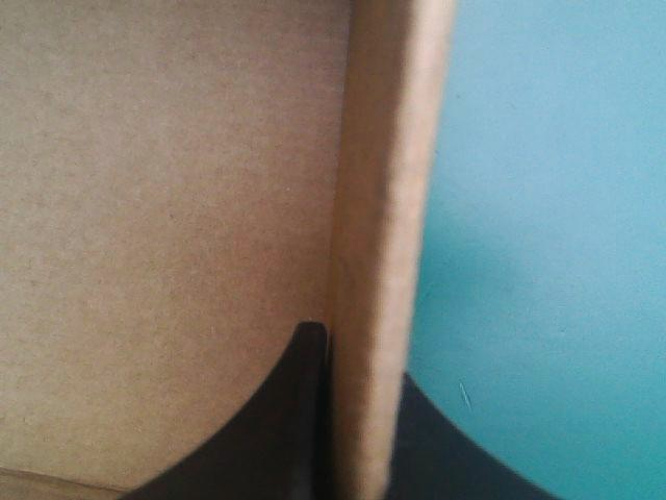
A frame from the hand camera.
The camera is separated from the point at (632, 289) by 16 cm.
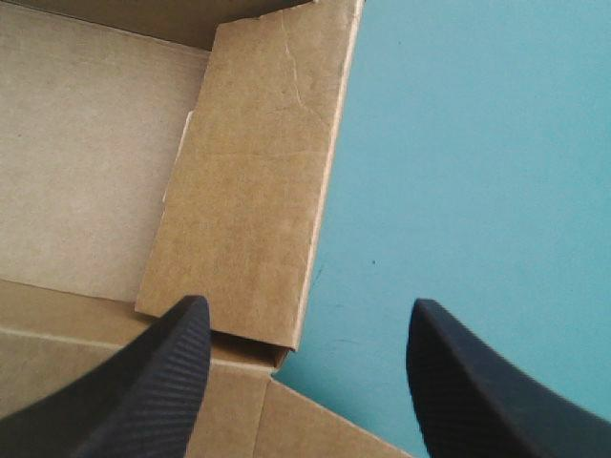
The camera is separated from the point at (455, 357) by 9 cm.
